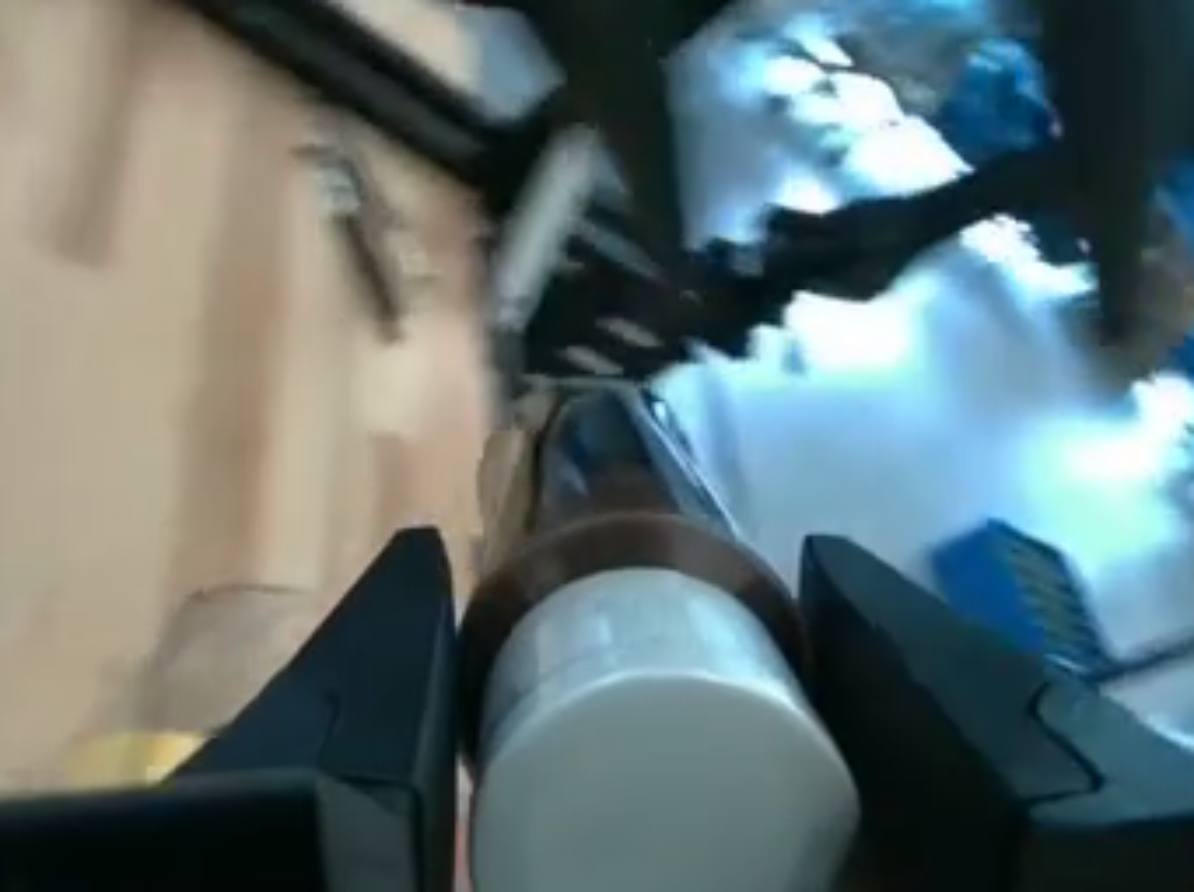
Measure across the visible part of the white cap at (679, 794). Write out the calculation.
Physical size: about 2.5 cm
Endpoints: (476, 785), (857, 802)
Size in pixels = sqrt((857 - 476)^2 + (802 - 785)^2) = 381 px
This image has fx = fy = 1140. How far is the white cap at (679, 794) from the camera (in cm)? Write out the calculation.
Distance = focal length * physical size / size in pixels = 1140 * 2.5 / 381 = 7.5 cm
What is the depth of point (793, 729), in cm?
7.4
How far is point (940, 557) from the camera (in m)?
3.266
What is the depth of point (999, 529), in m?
3.169
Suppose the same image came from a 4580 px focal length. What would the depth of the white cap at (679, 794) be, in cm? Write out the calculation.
Distance = focal length * physical size / size in pixels = 4580 * 2.5 / 381 = 30.1 cm
